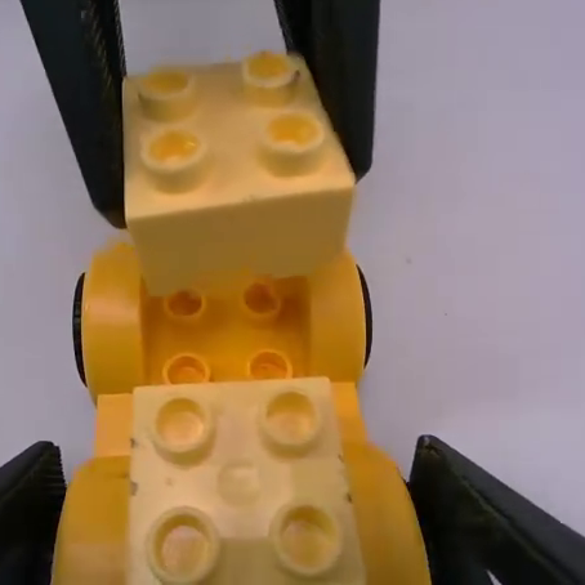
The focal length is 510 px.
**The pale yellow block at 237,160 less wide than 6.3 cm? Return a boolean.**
True

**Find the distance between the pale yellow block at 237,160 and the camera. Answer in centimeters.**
7.4

